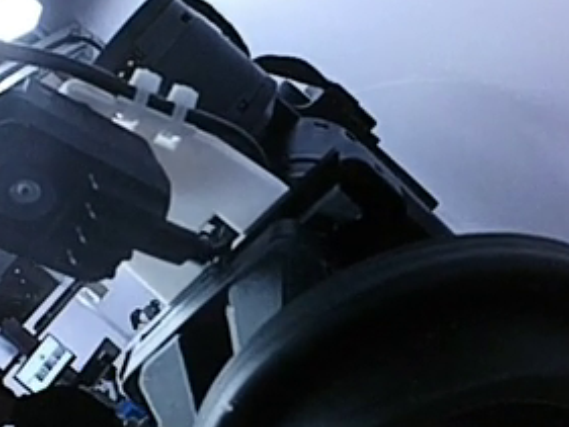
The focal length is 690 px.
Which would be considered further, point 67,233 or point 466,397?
point 67,233

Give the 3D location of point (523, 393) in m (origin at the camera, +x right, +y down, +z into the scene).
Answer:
(0.030, 0.022, 0.080)

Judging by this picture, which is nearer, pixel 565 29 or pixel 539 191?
pixel 565 29

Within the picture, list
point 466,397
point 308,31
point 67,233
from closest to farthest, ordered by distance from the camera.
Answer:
point 466,397
point 67,233
point 308,31

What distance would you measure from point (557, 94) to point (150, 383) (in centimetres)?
57.1

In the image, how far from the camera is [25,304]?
10.006ft

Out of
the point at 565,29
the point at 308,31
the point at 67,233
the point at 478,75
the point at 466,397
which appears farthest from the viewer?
the point at 308,31

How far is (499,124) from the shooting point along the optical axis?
675mm

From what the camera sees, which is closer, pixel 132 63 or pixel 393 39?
pixel 132 63

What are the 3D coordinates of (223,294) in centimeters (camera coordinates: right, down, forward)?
(-1.5, 2.0, 17.3)

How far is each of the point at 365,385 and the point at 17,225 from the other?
105 millimetres

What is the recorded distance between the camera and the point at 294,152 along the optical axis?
24.9 centimetres

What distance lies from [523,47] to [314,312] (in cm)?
60.3

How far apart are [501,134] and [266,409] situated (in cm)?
64.0

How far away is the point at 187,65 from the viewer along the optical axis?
23.2 cm

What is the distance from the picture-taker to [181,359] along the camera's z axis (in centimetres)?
16.9

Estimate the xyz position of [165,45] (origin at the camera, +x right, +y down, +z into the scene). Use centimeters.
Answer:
(-4.1, -5.8, 23.0)

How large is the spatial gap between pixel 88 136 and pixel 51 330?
2971mm

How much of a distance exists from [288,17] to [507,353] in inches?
26.05

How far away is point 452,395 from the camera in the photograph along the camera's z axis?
0.079 metres

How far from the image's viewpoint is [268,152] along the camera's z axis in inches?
9.87

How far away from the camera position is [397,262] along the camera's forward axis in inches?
3.56

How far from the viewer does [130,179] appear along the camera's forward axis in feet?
0.521
